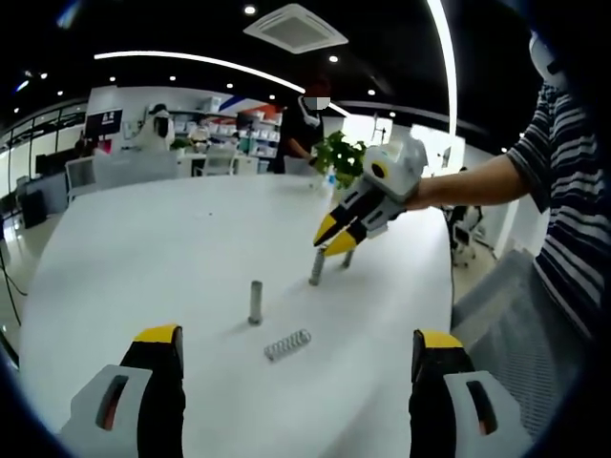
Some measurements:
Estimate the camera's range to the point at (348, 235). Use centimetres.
26.8 cm, roughly.
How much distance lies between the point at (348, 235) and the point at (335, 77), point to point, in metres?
About 4.845 m.
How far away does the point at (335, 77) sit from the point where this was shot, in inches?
About 136.7 in.
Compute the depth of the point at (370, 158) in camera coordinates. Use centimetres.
The depth is 23.7 cm.
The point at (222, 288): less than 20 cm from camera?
No
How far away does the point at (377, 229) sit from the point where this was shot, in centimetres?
Approximately 25.8 cm.
